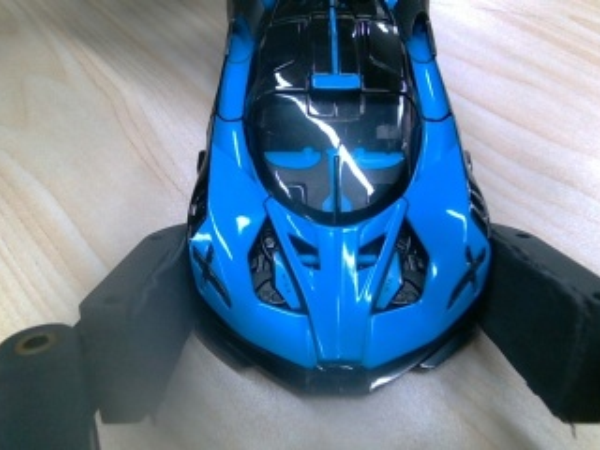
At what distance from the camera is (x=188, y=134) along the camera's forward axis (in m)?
0.13

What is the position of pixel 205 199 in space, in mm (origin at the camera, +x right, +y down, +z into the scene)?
(-19, -5, 81)

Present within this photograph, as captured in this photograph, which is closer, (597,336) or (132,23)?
(597,336)

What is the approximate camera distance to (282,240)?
0.08m

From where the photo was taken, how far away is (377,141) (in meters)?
0.08

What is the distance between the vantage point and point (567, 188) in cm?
12.3

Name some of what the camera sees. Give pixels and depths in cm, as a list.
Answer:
- car (336, 188): 8.0 cm

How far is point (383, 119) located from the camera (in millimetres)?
84

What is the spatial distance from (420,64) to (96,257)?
97 mm

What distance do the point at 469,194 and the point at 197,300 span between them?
58 mm

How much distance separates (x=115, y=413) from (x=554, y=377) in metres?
0.07

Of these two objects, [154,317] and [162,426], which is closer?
[154,317]

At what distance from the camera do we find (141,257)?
7.6 cm

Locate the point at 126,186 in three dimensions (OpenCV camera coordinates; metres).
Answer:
(-0.053, -0.012, 0.124)

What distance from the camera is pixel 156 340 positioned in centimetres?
7.0

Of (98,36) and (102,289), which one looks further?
(98,36)

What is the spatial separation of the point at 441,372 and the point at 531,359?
0.03 meters

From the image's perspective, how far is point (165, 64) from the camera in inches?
5.97
